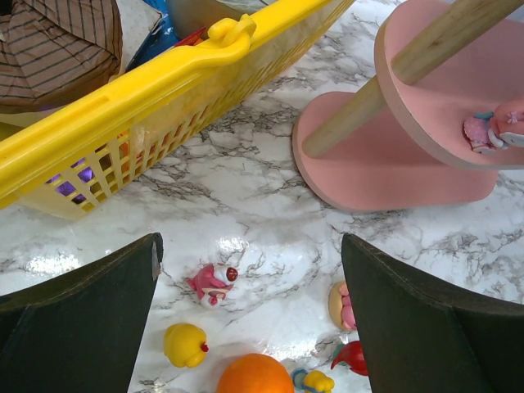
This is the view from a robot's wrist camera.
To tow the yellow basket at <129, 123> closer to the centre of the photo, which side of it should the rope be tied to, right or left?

Right.

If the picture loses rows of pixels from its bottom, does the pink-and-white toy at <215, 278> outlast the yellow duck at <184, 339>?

Yes.

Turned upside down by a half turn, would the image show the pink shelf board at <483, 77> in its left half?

Yes.

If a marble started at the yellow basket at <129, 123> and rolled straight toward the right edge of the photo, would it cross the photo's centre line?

Yes.

